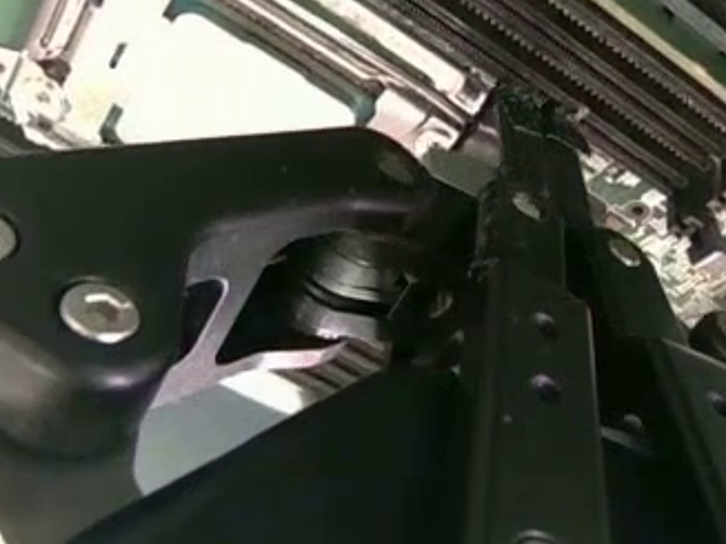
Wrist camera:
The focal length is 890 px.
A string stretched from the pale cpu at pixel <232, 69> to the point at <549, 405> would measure 10.8 cm.
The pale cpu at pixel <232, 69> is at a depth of 16.6 cm.
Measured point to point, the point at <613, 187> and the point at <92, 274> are 12.7 cm apart.
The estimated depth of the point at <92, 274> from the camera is 7.6 cm.
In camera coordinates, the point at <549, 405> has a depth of 7.9 cm.
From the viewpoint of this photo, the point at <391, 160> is 11.4 cm away.
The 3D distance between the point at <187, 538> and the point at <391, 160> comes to 6.2 cm.
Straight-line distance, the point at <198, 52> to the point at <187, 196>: 8.3 cm.
